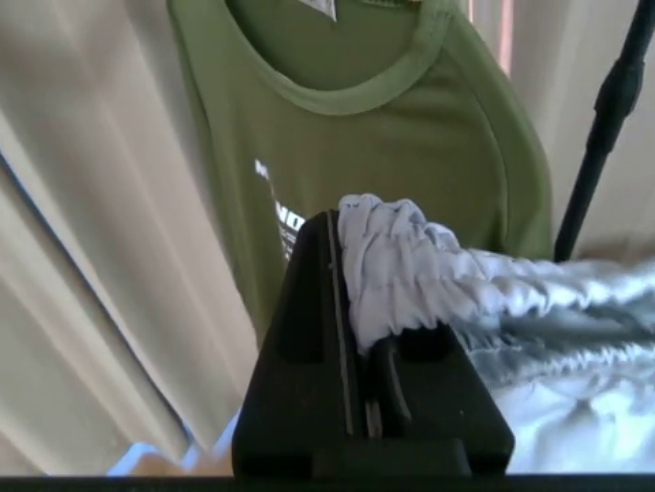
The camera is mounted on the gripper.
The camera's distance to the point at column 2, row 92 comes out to 45.1cm.
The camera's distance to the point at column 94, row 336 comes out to 70.6cm.
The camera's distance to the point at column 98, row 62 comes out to 50.2cm.
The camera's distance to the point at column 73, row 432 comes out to 86.5cm.
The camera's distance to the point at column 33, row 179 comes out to 51.8cm.
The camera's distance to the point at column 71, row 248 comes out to 59.2cm.
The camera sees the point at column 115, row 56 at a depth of 49.7cm.
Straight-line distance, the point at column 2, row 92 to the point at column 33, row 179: 10.7cm.
